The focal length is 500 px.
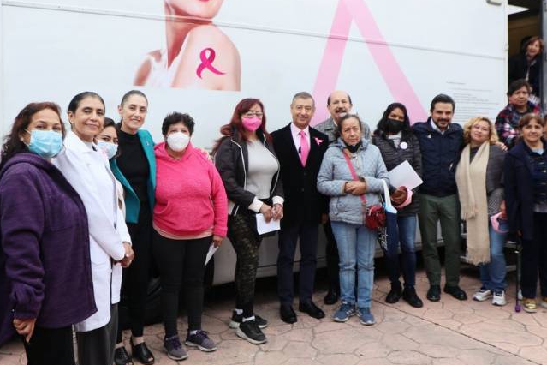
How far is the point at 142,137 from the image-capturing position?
3.05 m

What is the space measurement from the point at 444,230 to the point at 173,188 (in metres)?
2.57

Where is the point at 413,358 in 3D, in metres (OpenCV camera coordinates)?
(0.91, 1.13, 3.31)

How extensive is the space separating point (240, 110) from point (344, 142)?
903 mm

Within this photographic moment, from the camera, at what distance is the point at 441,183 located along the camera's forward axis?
14.3 feet

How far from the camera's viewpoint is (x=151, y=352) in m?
3.39

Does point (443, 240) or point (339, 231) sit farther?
point (443, 240)

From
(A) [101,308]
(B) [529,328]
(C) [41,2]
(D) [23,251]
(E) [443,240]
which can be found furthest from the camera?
(E) [443,240]

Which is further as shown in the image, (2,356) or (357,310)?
(357,310)

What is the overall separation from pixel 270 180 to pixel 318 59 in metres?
1.12

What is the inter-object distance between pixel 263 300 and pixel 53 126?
9.39 ft

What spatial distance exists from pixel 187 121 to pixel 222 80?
0.61m

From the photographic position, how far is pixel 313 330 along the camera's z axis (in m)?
3.80

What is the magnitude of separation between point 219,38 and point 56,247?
86.2 inches

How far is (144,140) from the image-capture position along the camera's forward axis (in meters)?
3.05

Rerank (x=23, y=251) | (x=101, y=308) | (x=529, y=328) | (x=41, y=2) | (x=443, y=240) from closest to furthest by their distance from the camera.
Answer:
(x=23, y=251)
(x=101, y=308)
(x=41, y=2)
(x=529, y=328)
(x=443, y=240)

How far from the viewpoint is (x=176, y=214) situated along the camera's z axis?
3146 millimetres

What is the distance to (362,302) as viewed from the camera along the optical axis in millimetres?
3943

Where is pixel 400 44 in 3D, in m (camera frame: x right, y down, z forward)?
(1.16, -1.26, 4.52)

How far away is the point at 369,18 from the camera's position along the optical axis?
4341 millimetres

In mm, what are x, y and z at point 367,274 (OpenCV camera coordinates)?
(730, 710, 3933)

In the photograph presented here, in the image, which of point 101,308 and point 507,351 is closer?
point 101,308

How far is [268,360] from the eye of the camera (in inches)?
130
